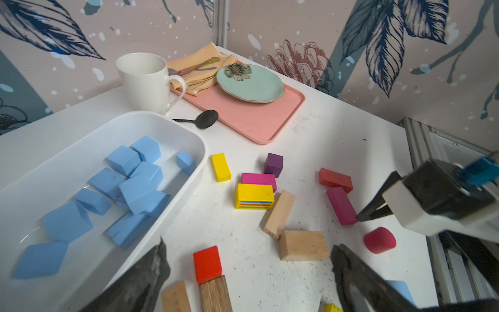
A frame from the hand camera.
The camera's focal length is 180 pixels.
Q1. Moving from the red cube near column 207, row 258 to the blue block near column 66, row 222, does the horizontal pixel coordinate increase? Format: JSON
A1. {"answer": "no"}

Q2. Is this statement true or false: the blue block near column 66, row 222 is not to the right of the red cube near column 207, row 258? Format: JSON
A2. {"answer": "true"}

